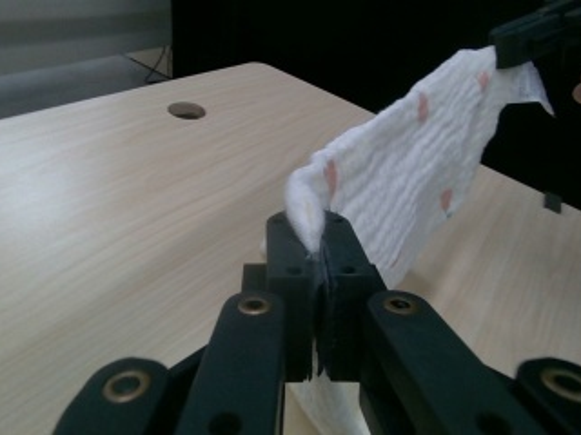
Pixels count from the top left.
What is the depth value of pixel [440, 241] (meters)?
It's roughly 0.404 m from the lens.
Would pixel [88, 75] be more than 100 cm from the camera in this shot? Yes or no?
Yes
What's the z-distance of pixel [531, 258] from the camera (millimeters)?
Roughly 417 mm from the viewpoint.
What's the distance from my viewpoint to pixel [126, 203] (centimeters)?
34.7 cm or so.
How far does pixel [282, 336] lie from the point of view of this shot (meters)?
I'd say 0.064 m.
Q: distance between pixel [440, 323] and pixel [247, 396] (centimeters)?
Looks like 3.5 cm.
